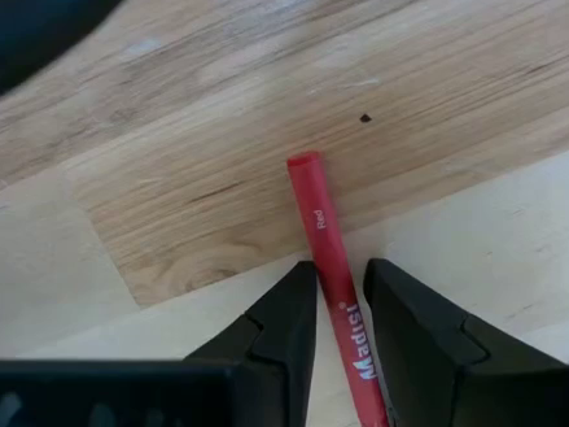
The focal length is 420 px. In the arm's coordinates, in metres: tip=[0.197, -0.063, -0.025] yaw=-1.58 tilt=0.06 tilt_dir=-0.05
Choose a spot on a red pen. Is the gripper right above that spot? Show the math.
Red pen: pixel (319, 217)
Spot straight below the gripper: (347, 282)
Offset right in the image ≈ -0.007 m
Offset up in the image ≈ 0.022 m
Image right, in the arm's axes = (cos(yaw), sin(yaw)) = (cos(-1.58), sin(-1.58)) = (-0.009, -1.000)
Image up, in the arm's axes = (-sin(yaw), cos(yaw)) = (1.000, -0.009)
Move = offset right × image right + offset up × image up = -0.007 × (-0.009, -1.000) + 0.022 × (1.000, -0.009) = (0.022, 0.007) m
Goal = tip + move = (0.197, -0.063) + (0.022, 0.007) = (0.219, -0.056) m
Distance to move = √(0.022² + 0.007²) = 0.023 m
Lined up (within 0.02 m)? 0.023 ≥ 0.02, so no
